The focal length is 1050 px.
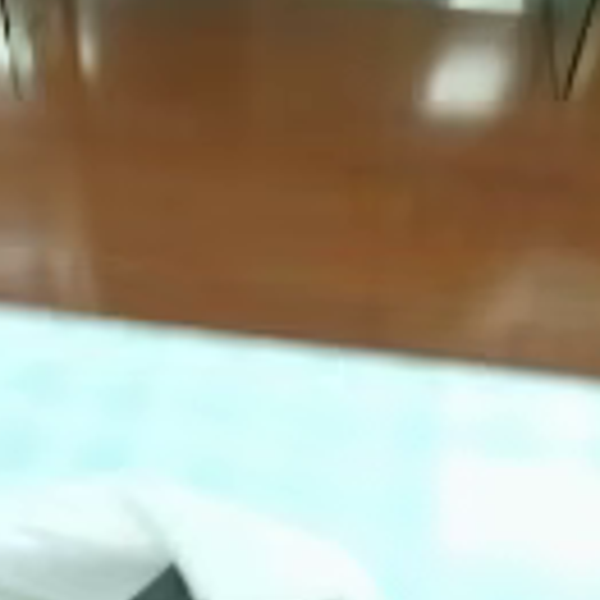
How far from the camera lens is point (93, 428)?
813 mm

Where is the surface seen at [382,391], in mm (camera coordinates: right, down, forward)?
(66, 74, 857)

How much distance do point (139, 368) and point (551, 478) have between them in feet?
1.101

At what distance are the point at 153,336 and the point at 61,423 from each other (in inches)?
4.62

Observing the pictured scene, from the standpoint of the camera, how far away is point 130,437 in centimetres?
80.8

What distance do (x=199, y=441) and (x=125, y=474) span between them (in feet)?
0.209

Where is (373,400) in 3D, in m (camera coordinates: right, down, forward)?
(0.059, 0.081, 0.849)

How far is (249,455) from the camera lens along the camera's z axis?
80.3 centimetres

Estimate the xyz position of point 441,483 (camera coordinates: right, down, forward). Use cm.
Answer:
(10.7, 13.8, 79.6)

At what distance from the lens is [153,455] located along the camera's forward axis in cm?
79.7

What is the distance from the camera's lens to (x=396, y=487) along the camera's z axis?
2.596 feet

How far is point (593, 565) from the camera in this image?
2.474 ft

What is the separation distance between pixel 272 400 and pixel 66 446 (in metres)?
0.169

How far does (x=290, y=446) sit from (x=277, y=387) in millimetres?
61

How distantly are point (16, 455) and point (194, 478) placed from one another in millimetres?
140

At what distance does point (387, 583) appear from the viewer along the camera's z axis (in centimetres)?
73.2

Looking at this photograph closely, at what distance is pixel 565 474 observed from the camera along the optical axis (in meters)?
0.809

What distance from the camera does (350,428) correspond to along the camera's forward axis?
82.9 cm
